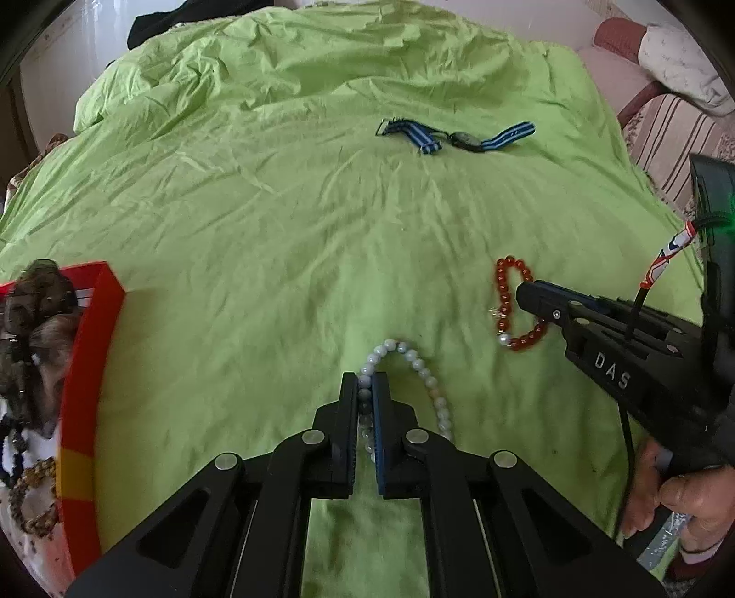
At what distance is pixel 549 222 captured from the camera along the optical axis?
0.222m

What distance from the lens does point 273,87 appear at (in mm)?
296

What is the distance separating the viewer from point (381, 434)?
0.273ft

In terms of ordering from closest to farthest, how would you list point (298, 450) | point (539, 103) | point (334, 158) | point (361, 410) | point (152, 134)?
point (298, 450), point (361, 410), point (334, 158), point (152, 134), point (539, 103)

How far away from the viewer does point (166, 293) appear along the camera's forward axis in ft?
0.462

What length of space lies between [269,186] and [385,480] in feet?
0.692

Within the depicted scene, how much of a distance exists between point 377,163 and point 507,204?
0.126 metres

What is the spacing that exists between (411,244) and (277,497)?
0.517 ft

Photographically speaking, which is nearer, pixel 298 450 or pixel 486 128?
pixel 298 450

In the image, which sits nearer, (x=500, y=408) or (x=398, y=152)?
(x=500, y=408)

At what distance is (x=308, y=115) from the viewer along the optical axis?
0.280 metres

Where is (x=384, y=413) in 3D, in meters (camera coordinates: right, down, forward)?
(0.007, 0.037, 0.093)

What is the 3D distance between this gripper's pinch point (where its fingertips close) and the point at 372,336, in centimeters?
2.2

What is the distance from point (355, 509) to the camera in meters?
0.095

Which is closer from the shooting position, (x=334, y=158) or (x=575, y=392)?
(x=575, y=392)

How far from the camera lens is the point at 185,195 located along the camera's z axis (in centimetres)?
19.1

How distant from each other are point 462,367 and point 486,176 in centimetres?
21.7

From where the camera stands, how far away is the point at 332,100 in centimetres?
29.2

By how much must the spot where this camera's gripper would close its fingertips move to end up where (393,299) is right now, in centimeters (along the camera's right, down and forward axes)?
(1.5, -3.9, 2.0)

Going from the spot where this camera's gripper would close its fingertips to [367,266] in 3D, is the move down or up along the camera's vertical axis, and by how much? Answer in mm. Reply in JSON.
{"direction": "up", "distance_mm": 58}

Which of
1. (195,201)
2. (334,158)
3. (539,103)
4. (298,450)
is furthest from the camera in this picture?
(539,103)

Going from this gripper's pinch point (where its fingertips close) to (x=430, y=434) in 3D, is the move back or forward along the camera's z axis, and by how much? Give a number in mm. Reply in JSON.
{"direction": "back", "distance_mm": 50}

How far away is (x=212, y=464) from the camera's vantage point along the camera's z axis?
0.205ft

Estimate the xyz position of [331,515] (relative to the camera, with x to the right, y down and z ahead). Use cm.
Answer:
(-1.4, 8.5, 9.2)

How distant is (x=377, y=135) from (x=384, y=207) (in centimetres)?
13.3

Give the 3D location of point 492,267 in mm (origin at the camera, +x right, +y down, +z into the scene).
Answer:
(87, -27, 178)
